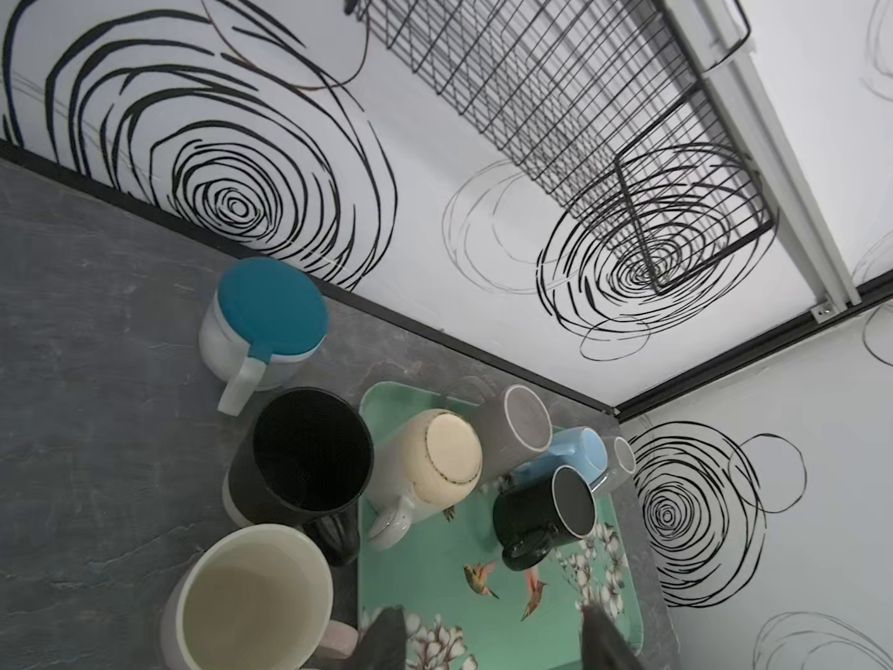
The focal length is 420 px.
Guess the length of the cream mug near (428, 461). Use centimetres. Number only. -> 11.8
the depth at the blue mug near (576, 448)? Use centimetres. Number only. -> 53.1
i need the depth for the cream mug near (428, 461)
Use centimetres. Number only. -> 37.0
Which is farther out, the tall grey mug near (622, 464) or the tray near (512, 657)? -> tall grey mug
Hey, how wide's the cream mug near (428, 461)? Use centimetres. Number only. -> 7.8
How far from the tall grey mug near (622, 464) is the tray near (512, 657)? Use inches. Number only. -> 10.5
